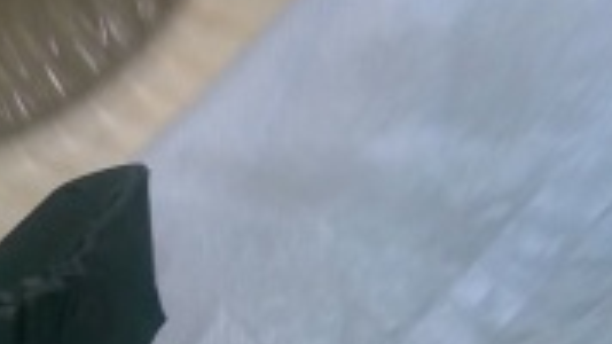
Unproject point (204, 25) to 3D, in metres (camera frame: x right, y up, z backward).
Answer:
(-0.028, 0.041, -0.209)

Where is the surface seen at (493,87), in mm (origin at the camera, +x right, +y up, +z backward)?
(49, 22, -191)

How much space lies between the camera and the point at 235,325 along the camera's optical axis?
171mm

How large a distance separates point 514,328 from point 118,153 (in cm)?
10.6

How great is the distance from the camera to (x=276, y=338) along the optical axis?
0.169m

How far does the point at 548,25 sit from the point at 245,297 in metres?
0.107

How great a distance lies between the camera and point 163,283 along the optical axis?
0.582ft

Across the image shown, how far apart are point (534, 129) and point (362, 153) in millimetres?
43

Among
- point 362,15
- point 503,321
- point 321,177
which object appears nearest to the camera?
point 503,321

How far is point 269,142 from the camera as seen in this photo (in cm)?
19.1

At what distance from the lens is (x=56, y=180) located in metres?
0.192

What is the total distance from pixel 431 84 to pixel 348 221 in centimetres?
4.4

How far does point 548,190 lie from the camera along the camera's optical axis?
0.578 feet

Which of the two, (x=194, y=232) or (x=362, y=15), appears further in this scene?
(x=362, y=15)

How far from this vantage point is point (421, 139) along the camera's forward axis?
0.612ft

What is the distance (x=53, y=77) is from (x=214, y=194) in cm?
5.1

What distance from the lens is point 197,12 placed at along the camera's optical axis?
0.211m

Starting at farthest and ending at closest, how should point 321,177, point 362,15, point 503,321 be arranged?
point 362,15, point 321,177, point 503,321

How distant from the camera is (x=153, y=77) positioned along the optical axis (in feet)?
0.665

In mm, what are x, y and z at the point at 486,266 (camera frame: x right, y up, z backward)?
(41, -22, -170)

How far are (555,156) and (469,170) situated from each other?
0.84 inches

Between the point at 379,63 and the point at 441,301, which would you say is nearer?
the point at 441,301
